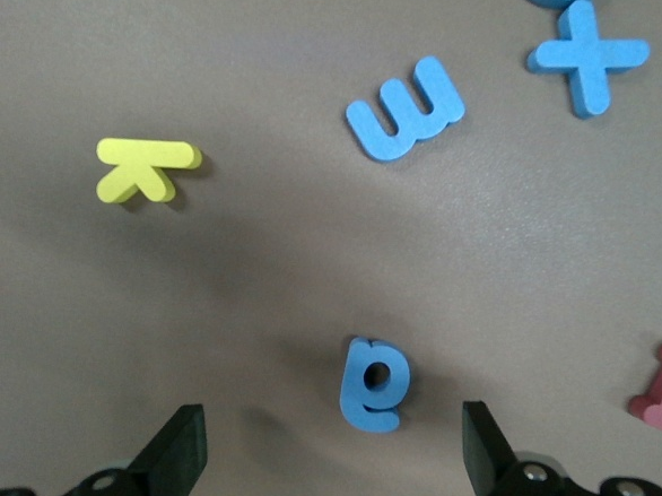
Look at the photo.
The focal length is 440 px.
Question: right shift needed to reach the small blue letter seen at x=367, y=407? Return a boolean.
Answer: true

